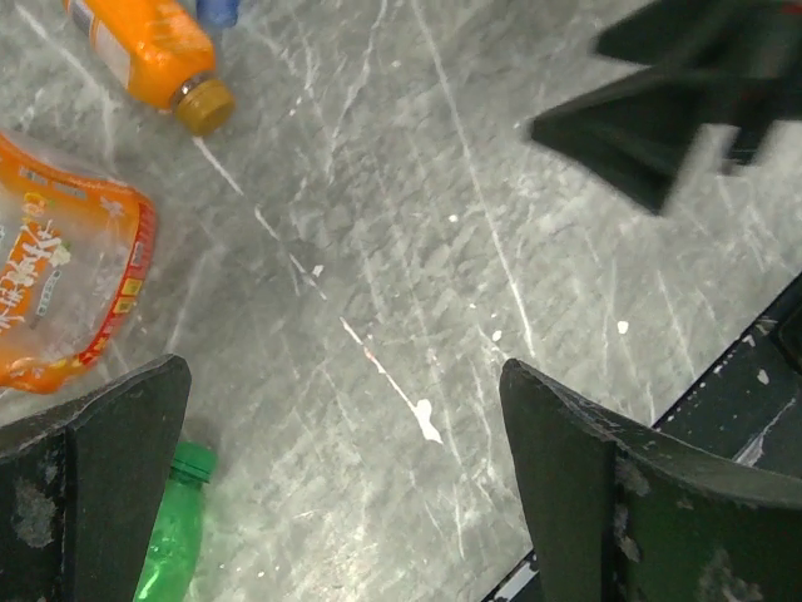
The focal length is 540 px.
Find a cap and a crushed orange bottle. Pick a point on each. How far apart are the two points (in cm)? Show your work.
Cap: pixel (204, 107), depth ~ 35.7 cm
Crushed orange bottle: pixel (153, 47), depth ~ 34.0 cm
Difference across the image ~ 4.3 cm
Depth difference = 35.7 - 34.0 = 1.7 cm
Distance = sqrt(difference across the image**2 + depth difference**2) = sqrt(4.3**2 + 1.7**2) = 4.6 cm
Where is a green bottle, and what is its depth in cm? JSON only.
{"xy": [172, 554], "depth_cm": 31.5}
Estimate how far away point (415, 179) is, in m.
0.414
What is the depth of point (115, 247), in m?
0.320
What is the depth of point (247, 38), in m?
0.407
